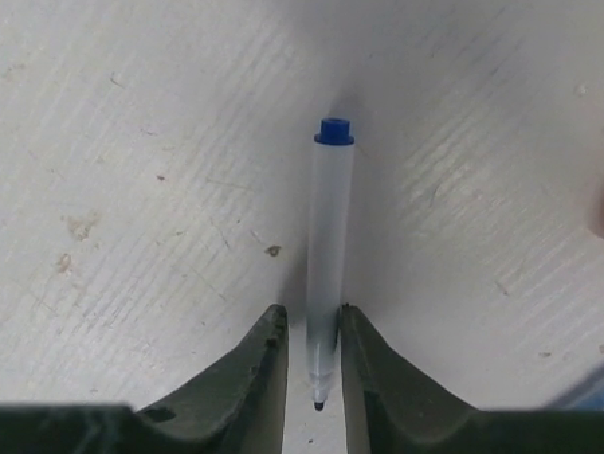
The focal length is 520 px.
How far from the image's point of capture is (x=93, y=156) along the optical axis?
0.451 feet

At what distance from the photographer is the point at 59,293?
0.15m

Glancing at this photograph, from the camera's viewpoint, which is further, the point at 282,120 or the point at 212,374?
the point at 282,120

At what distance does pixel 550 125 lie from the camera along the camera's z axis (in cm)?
12.6

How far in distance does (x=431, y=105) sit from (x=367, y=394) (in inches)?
2.93

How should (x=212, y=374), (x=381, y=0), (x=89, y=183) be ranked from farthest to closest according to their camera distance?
1. (x=89, y=183)
2. (x=381, y=0)
3. (x=212, y=374)

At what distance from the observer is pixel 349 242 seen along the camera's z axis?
14.1cm

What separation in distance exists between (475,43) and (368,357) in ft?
0.25

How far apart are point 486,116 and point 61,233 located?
11.7cm

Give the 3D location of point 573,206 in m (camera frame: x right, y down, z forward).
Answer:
(0.071, -0.005, 0.133)

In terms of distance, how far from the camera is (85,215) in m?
0.14

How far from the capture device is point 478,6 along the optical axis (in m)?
0.12

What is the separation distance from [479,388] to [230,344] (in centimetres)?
7.7

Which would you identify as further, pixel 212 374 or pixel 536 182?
pixel 536 182

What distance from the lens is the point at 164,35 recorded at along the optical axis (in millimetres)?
126

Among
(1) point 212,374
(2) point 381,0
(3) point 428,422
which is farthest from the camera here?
(2) point 381,0

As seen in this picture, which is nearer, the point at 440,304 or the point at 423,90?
the point at 423,90

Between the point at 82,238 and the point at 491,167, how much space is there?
11.1 centimetres

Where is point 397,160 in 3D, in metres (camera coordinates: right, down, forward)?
(0.024, -0.017, 0.132)

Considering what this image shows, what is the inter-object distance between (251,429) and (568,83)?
107mm

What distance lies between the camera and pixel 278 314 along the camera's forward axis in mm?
131

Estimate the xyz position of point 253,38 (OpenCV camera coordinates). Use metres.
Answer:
(-0.011, -0.044, 0.124)

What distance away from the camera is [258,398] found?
82mm
